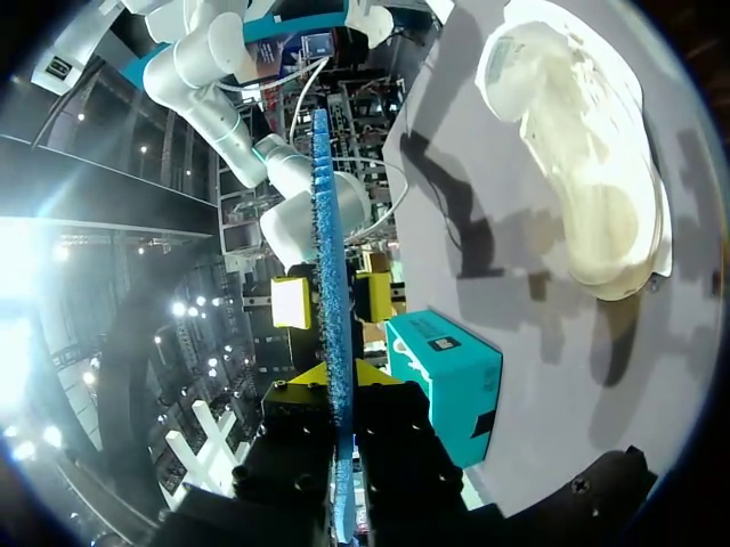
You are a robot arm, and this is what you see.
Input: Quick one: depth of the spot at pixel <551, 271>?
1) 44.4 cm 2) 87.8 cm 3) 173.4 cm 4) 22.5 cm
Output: 4
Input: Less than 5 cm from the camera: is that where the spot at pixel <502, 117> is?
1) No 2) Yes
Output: 1
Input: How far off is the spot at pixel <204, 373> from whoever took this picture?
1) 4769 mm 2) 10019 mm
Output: 1
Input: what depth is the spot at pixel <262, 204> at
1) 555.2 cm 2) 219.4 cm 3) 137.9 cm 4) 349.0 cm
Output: 2
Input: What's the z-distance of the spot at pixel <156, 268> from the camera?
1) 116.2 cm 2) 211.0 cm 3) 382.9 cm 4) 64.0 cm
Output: 3
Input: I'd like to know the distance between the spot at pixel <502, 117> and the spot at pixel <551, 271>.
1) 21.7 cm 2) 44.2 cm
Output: 1
